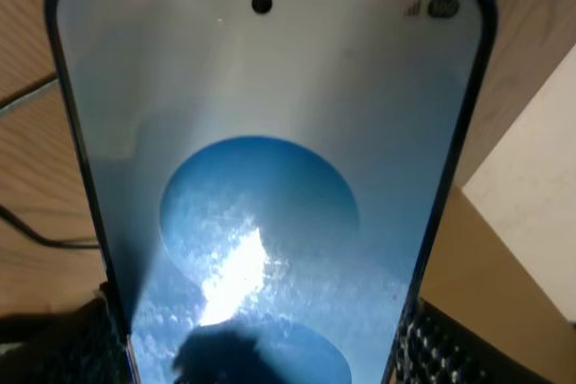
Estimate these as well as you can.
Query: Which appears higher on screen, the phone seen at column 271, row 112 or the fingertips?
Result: In the image, the phone seen at column 271, row 112 appears higher than the fingertips.
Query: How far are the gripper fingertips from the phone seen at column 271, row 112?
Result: I estimate 5.6 cm.
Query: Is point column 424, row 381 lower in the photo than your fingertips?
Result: Yes.
